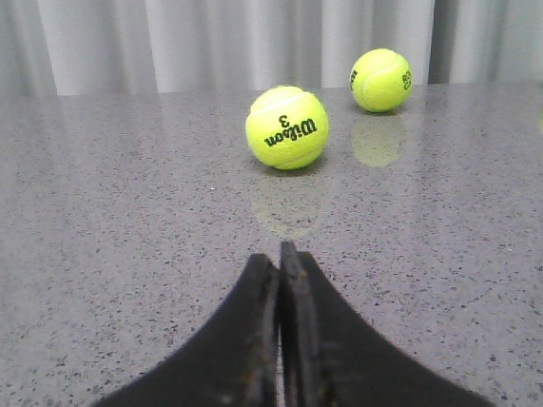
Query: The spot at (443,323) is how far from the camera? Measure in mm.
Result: It's roughly 219 millimeters from the lens.
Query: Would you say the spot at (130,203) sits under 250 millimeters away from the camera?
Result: No.
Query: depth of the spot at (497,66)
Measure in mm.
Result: I'd estimate 648 millimeters.
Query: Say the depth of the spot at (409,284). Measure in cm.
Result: Looks like 25 centimeters.
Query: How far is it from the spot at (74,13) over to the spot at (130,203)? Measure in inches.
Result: 16 inches or so.
